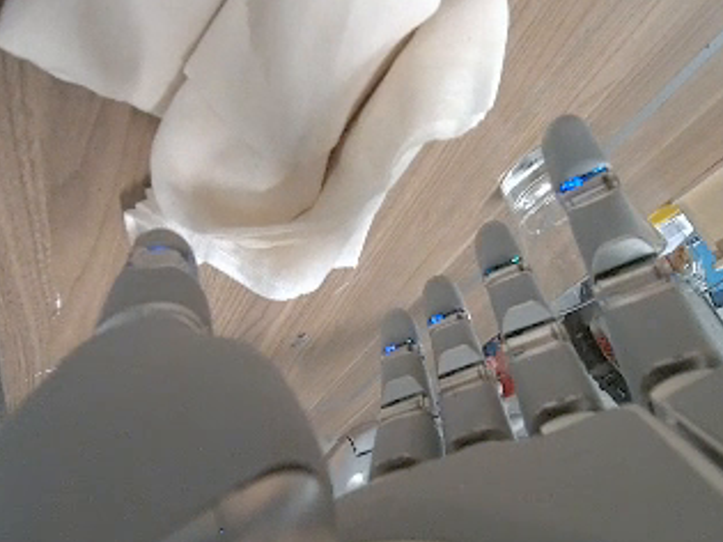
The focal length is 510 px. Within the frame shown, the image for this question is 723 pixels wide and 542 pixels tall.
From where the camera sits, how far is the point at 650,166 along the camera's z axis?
55.8cm

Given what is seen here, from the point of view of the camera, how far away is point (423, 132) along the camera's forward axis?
196mm

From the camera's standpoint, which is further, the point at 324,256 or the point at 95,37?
the point at 324,256

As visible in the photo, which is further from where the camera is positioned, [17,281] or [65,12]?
[17,281]

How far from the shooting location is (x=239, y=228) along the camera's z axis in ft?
0.685

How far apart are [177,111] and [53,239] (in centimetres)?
12.1

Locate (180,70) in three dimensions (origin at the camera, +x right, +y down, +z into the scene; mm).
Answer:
(-68, -67, 192)

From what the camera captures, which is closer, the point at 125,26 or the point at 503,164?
the point at 125,26

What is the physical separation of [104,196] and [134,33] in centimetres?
10.2

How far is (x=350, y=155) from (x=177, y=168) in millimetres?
67

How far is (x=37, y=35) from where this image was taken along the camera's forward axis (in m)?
0.162

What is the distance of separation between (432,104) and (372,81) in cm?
2.4

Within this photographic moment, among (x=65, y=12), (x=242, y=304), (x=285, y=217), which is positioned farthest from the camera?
(x=242, y=304)

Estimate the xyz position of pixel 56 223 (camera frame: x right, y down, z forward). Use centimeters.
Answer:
(-15.5, -2.1, 25.4)

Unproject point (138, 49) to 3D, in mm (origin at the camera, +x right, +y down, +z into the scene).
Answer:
(-78, -70, 180)

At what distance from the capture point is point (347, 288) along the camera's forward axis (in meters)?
0.470

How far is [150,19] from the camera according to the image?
175 mm

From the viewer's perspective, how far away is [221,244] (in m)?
0.219

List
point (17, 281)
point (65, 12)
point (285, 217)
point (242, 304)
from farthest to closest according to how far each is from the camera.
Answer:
point (242, 304) → point (17, 281) → point (285, 217) → point (65, 12)

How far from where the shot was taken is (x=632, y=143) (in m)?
0.489

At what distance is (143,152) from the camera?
243 mm

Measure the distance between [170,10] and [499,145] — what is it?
266mm

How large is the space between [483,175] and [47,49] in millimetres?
313
